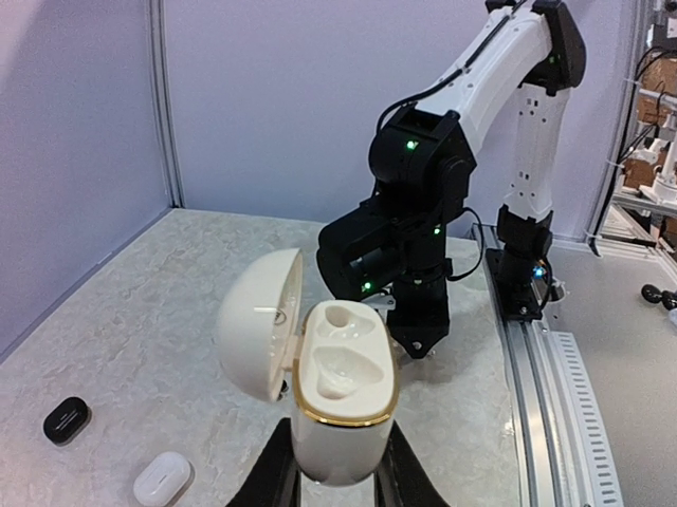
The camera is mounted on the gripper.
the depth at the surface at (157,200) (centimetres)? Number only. 81.7
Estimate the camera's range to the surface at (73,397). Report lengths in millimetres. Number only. 328
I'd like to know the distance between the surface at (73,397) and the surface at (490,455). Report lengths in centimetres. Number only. 48.0
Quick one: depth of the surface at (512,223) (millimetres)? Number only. 488
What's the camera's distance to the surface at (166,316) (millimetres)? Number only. 494
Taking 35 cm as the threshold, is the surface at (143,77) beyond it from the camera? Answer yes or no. Yes.
